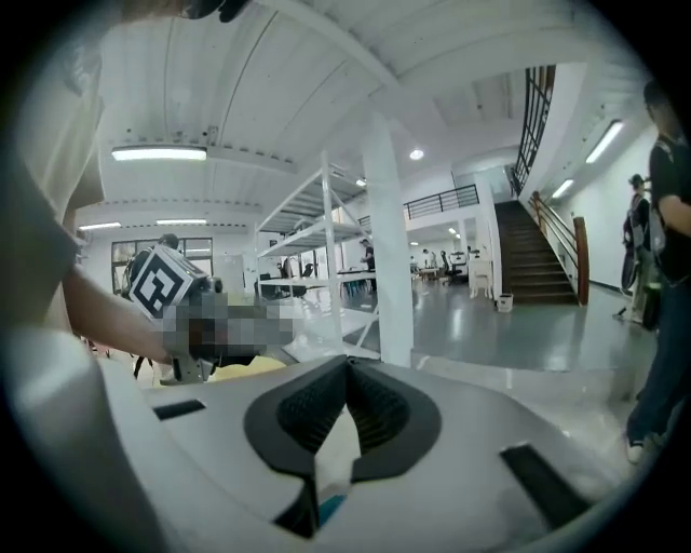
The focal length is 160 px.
How far off is the surface at [279, 171] from whoever took this picture in m? 2.22 m
Distance of the surface at [286, 131] relative to the surface at [279, 171] in m? 0.68 m
Between the surface at [310, 183] and the surface at [356, 126], which is nearer the lens? The surface at [310, 183]
Please verify whether the lens is less than 6.7 m from the surface at [201, 241]. Yes or no? Yes
Pick the farther one: the surface at [303, 290] or the surface at [474, 294]. The surface at [303, 290]
From where this photo was taken, how far away is the surface at [286, 131] in m? 1.65 m
Find the distance between the surface at [303, 290] and the surface at [356, 126]. (Unit: m) 3.47 m
What distance is there between the surface at [474, 294] and the surface at [310, 183] in m? 3.67 m
